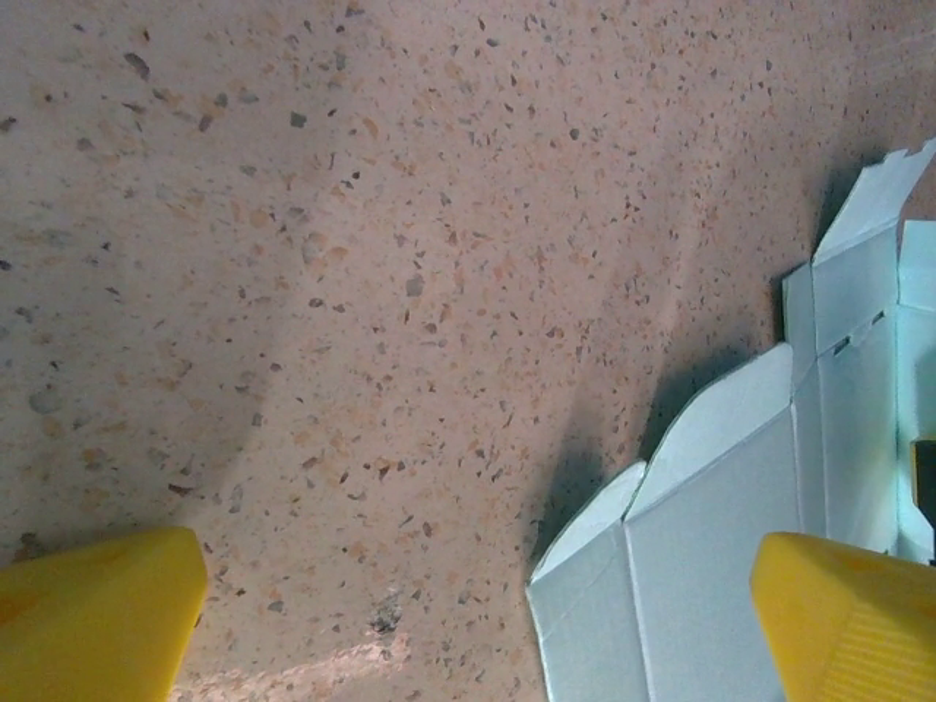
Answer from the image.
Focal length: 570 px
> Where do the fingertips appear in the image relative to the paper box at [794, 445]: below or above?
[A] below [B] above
A
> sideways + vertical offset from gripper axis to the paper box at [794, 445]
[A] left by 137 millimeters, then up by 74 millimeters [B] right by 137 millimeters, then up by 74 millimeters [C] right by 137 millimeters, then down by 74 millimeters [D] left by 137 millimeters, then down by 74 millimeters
C
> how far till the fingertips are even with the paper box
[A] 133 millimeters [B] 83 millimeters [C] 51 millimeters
A
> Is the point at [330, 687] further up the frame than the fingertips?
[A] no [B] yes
A
